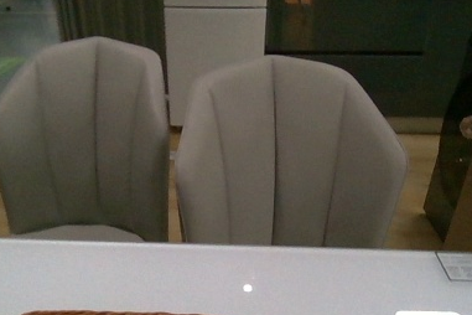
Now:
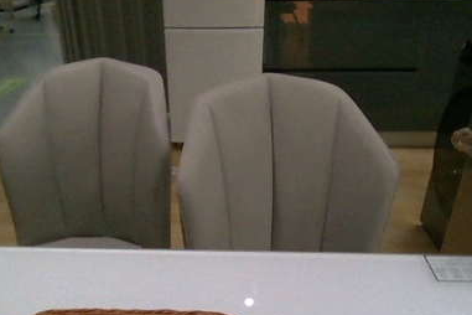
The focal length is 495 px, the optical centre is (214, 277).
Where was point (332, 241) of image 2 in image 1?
[336, 233]
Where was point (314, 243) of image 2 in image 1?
[317, 233]
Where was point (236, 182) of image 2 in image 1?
[236, 171]
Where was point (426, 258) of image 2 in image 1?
[437, 255]
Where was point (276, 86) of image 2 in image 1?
[280, 68]
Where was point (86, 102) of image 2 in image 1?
[80, 84]
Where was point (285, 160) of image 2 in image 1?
[289, 148]
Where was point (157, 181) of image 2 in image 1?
[155, 168]
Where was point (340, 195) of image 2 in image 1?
[345, 185]
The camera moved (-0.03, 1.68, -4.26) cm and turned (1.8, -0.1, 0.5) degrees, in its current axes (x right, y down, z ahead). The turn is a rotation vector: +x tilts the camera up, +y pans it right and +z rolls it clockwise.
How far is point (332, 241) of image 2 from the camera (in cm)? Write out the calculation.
Match in image 1: (336, 233)
Lens distortion: small
Corrected for the turn = (336, 233) rotated by (-1.8, 0.1, -0.5) degrees = (336, 248)
Parallax in y = 248 - 241 = 7 px, too small to triangulate
Depth by eye ≈ 107.7 cm
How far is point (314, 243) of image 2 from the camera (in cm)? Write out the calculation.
Match in image 1: (317, 233)
Lens distortion: small
Corrected for the turn = (317, 233) rotated by (-1.8, 0.1, -0.5) degrees = (317, 248)
Parallax in y = 248 - 243 = 5 px, too small to triangulate
Depth by eye ≈ 109.2 cm
